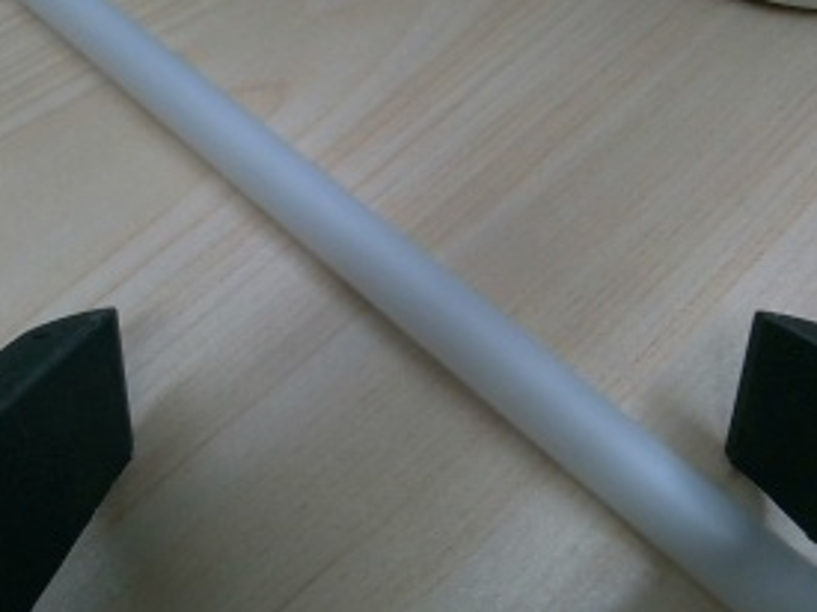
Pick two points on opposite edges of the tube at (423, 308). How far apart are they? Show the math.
Physical size ~ 1.3 cm
Edges: (405, 331), (451, 274)
Apparent size = sqrt((451 - 405)**2 + (331 - 274)**2) = 73 px
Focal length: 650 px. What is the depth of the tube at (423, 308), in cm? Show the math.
Distance from the camera = focal length * physical size / apparent size = 650 * 1.3 / 73 = 11.6 cm
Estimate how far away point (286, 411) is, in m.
0.102
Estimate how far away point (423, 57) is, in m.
0.137
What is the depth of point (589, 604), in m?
0.089
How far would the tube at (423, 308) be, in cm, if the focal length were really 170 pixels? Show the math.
Distance from the camera = focal length * physical size / apparent size = 170 * 1.3 / 73 = 3.0 cm
